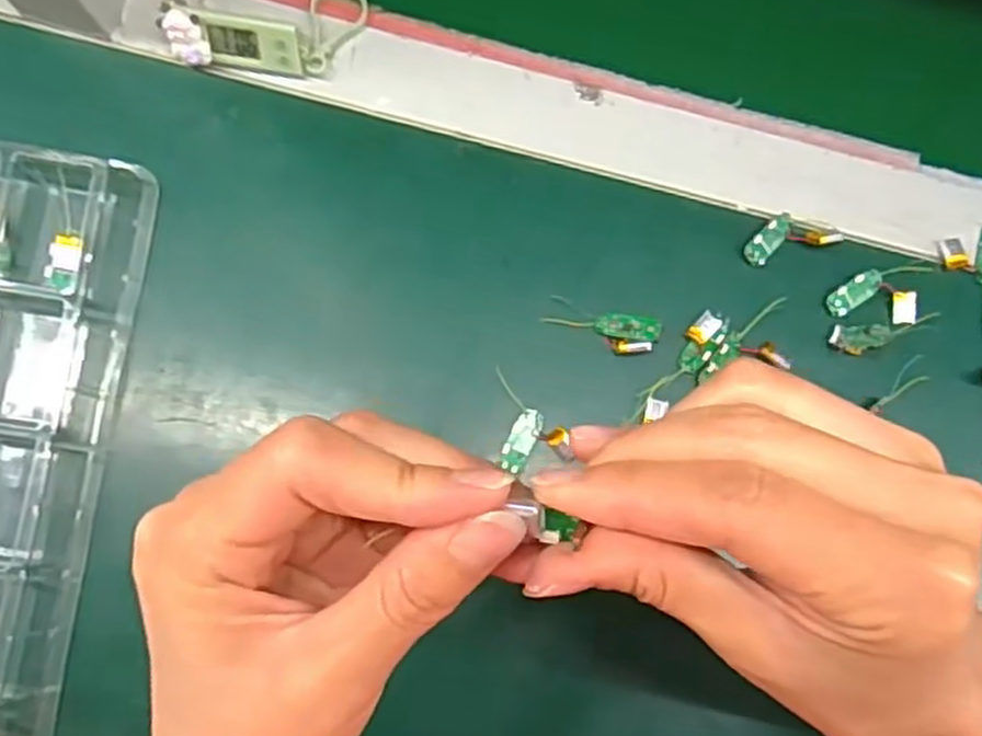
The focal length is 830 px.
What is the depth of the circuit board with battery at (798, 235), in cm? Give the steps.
Edge pixels: (743, 260), (840, 232)
Real size: about 4.7 cm
Size in the image = sqrt((840 - 743)^2 + (260 - 232)^2) = 101 px
Depth = focal length * real size / size in the image = 830 * 4.7 / 101 = 38.6 cm
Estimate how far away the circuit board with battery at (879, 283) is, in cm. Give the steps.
Edge pixels: (827, 316), (922, 263)
Real size: about 5.0 cm
Size in the image = sqrt((922 - 827)^2 + (316 - 263)^2) = 109 px
Depth = focal length * real size / size in the image = 830 * 5.0 / 109 = 38.1 cm
